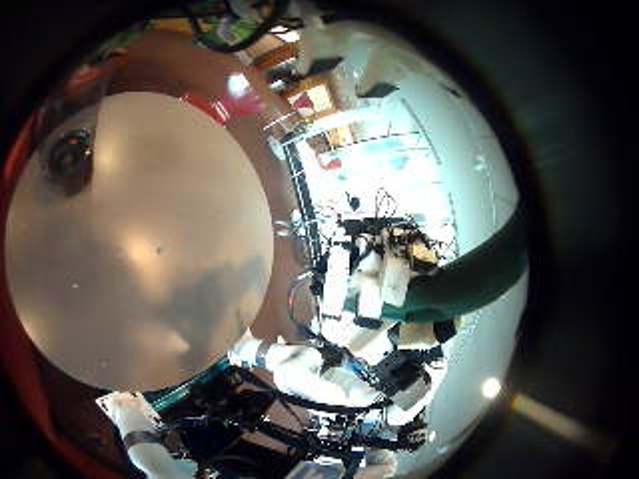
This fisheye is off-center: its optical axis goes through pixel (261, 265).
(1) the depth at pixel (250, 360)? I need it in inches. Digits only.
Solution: 17.9
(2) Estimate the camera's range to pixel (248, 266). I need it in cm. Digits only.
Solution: 52.4
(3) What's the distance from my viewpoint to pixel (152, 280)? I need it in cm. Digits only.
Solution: 28.1
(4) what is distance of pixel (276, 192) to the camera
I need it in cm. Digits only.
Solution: 228.4
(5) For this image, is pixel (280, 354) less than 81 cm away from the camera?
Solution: yep
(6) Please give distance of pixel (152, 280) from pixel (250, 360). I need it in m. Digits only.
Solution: 0.392
